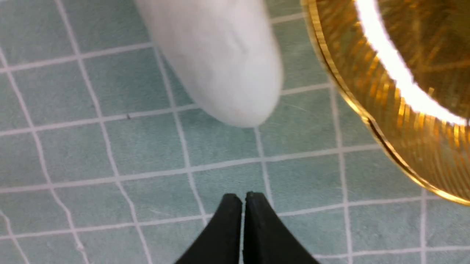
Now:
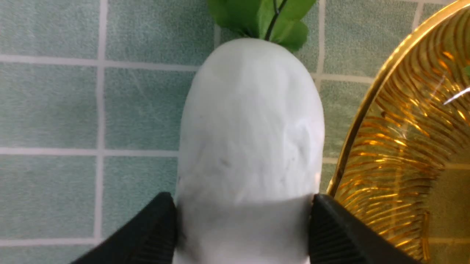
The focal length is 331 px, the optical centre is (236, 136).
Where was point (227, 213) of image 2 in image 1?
out of view
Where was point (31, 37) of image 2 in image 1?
out of view
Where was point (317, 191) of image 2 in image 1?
moved
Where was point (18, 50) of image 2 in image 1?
out of view
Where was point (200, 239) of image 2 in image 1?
out of view
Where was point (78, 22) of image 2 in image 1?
out of view
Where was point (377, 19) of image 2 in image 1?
out of view
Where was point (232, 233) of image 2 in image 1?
out of view
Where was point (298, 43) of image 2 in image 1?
out of view
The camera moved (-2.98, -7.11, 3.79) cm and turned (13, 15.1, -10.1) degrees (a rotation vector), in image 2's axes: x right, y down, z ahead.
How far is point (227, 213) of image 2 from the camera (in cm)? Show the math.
In image 1: out of view, so can't triangulate
Estimated depth ≈ 10.0 cm
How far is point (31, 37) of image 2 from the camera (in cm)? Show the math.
In image 1: out of view, so can't triangulate
Estimated depth ≈ 12.9 cm
